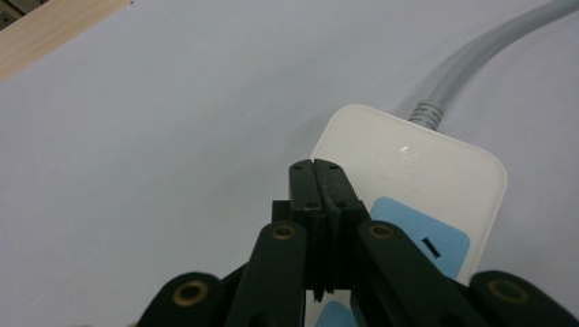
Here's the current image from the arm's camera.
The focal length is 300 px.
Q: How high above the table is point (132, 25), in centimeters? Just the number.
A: 0.0
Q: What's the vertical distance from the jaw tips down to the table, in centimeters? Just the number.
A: 3.6
